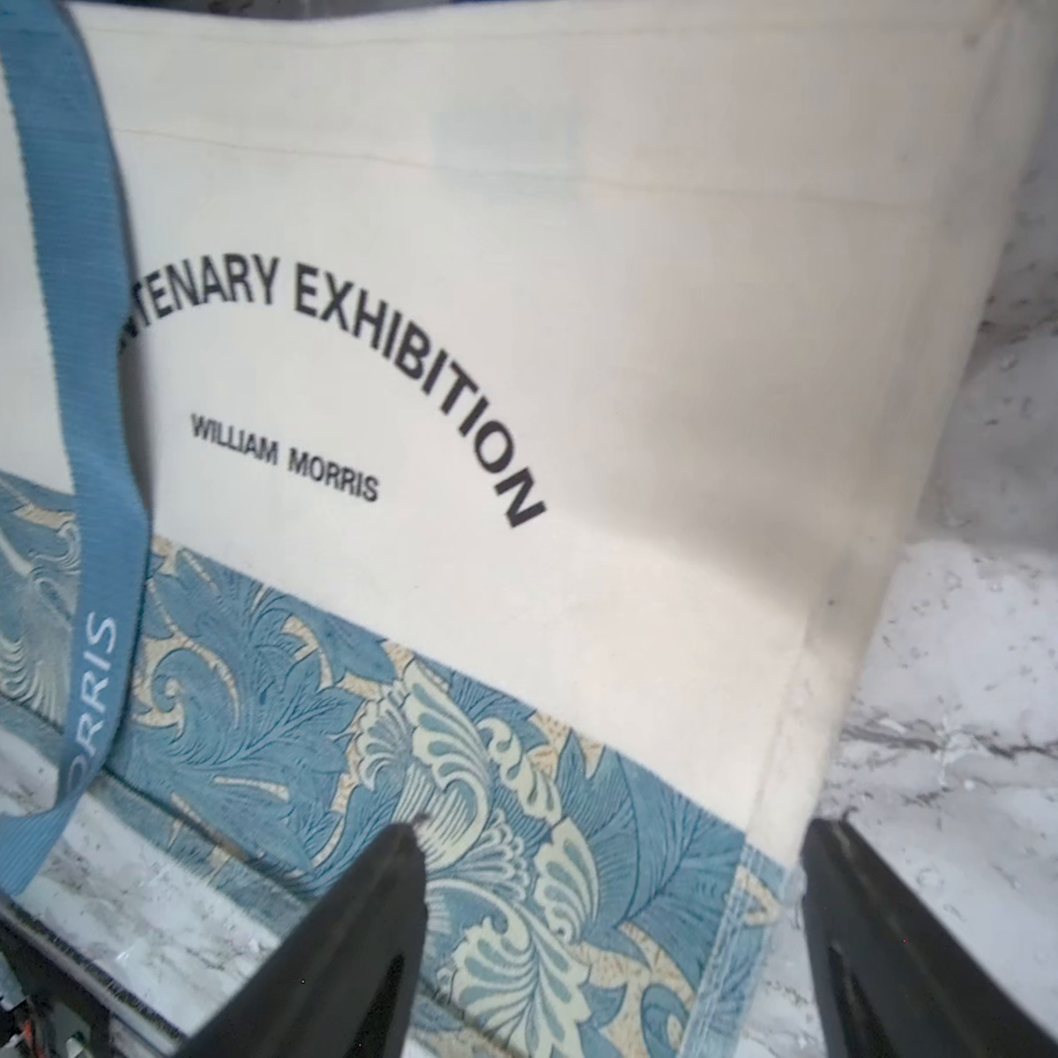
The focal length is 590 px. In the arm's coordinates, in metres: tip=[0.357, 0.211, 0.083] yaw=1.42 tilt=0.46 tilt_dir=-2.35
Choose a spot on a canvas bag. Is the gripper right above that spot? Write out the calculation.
Canvas bag: at (562, 270)
Spot straight below the gripper: (696, 686)
Offset right in the picture ≈ -0.028 m
Offset up in the picture ≈ 0.094 m
Picture right, in the arm's axes = (cos(yaw), sin(yaw)) = (cos(1.42), sin(1.42)) = (0.150, 0.989)
Picture up, in the arm's axes = (-sin(yaw), cos(yaw)) = (-0.989, 0.150)
Move = offset right * picture right + offset up * picture up = -0.028 * (0.150, 0.989) + 0.094 * (-0.989, 0.150) = (-0.097, -0.014) m
Goal = tip + move = (0.357, 0.211) + (-0.097, -0.014) = (0.260, 0.197) m
Distance to move = sqrt((-0.097)^2 + (-0.014)^2) = 0.098 m
Lined up (within 0.02 m)? 0.098 >= 0.02, so no
